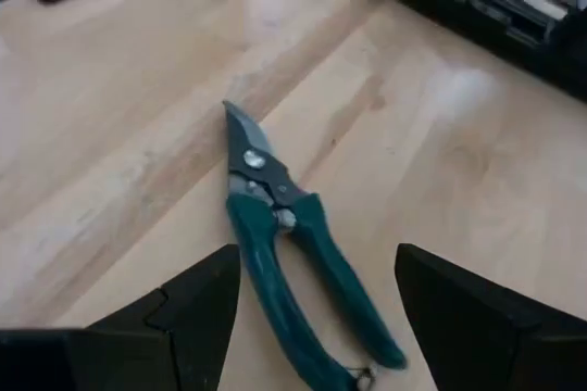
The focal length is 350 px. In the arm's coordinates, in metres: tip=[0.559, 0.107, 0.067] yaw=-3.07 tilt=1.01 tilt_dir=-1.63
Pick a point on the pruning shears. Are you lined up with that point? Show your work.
Pruning shears: at (255, 229)
Where the gripper would land if it went straight down: (285, 302)
Gap right in the picture ≈ -0.014 m
Gap up in the picture ≈ 0.032 m
Picture right, in the arm's axes = (cos(yaw), sin(yaw)) = (cos(-3.07), sin(-3.07)) = (-0.997, -0.072)
Picture up, in the arm's axes = (-sin(yaw), cos(yaw)) = (0.072, -0.997)
Move = gap right * picture right + gap up * picture up = -0.014 * (-0.997, -0.072) + 0.032 * (0.072, -0.997) = (0.016, -0.031) m
Target = tip + move = (0.559, 0.107) + (0.016, -0.031) = (0.575, 0.076) m
Length of the move = sqrt(0.016^2 + (-0.031)^2) = 0.035 m
Lined up (within 0.02 m)? 0.035 >= 0.02, so no
